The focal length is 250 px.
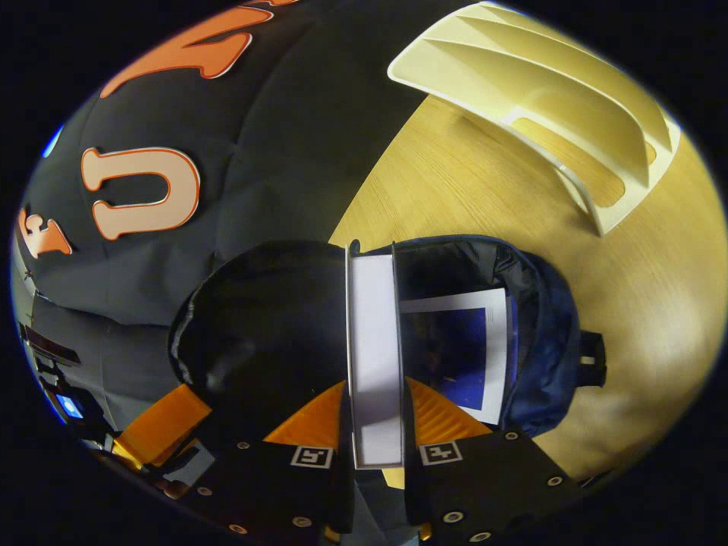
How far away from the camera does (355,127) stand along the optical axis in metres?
0.417

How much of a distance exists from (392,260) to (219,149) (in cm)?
43.0

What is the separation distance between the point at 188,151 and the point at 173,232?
0.260 metres

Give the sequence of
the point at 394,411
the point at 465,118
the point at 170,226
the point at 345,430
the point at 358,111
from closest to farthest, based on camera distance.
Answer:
the point at 345,430 < the point at 394,411 < the point at 465,118 < the point at 358,111 < the point at 170,226

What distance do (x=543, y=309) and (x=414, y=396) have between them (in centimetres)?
14.8

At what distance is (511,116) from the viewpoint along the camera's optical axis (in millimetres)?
215

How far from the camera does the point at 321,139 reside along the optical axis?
41.5 centimetres

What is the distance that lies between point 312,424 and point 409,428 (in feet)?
0.143

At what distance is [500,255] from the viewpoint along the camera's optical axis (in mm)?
220

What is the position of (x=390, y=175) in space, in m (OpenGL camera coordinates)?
(0.054, 0.233, -0.474)

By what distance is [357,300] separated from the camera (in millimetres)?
144

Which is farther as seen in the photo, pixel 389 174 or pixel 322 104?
pixel 389 174

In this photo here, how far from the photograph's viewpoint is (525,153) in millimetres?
226

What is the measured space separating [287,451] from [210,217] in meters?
0.582

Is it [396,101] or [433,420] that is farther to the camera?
[396,101]

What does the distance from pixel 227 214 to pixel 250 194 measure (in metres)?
0.085

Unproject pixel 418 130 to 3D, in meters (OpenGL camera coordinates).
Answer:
(0.109, 0.326, -0.402)

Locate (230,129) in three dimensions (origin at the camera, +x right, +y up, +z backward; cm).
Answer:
(-23.9, 29.5, -31.6)

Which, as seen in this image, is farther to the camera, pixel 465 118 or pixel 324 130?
pixel 324 130

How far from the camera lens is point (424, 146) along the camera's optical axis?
1.278 feet

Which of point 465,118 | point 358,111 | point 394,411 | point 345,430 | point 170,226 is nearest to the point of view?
point 345,430

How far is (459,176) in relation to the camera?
12.67 inches

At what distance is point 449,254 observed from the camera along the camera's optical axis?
0.870 feet
